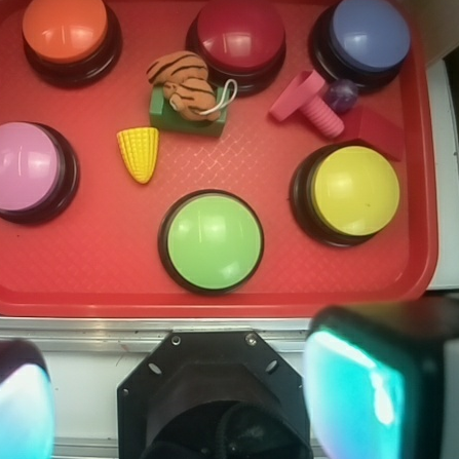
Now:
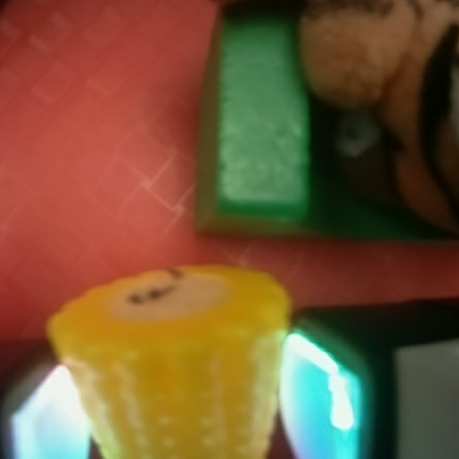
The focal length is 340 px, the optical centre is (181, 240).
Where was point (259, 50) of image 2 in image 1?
[158, 91]
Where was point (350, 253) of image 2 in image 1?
[187, 136]
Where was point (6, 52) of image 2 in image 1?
[111, 82]
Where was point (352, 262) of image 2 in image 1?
[187, 138]
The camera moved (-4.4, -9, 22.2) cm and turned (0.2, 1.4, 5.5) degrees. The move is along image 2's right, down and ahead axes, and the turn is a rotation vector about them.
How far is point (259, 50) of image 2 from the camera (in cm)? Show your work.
Same point in image 1: (158, 91)
Lens distortion: too large to triangulate
Estimated depth ~ 3.8 cm
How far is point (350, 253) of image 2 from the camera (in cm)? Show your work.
Same point in image 1: (187, 136)
Lens distortion: small
Without the rotation = (187, 136) rotated by (-0.2, -1.4, -5.5) degrees = (169, 138)
Parallax in x = 169 - 350 = -181 px
Pixels from centre = 169 - 181 = -12 px
Depth = (focal length * move right - pixels from centre * move ahead) / parallax = (340 * (-4.4) - (-12) * 22.2) / (-181) = (-1496 - (-266.4)) / (-181) = -1229.6 / (-181) = 6.8 cm
